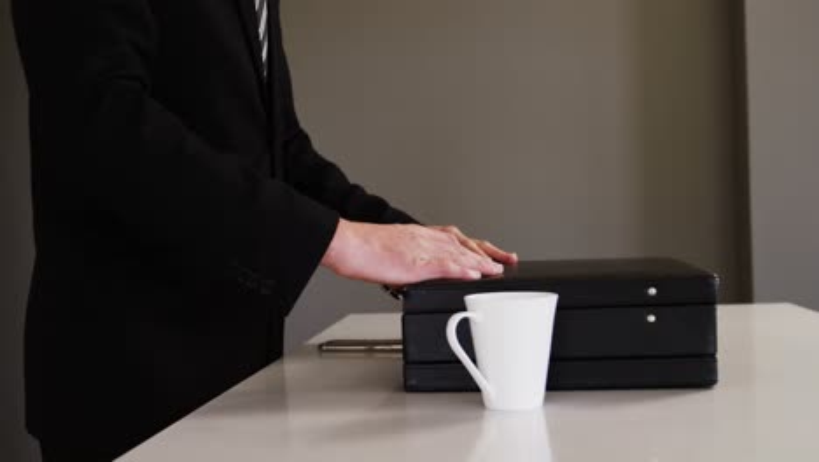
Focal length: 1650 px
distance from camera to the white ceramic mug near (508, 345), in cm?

156.8 centimetres or so.

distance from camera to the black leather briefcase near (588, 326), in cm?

166.0 centimetres or so.

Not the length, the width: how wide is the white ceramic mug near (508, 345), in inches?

That'd be about 4.3 inches.

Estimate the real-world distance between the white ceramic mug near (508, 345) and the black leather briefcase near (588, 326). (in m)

roughly 0.127 metres

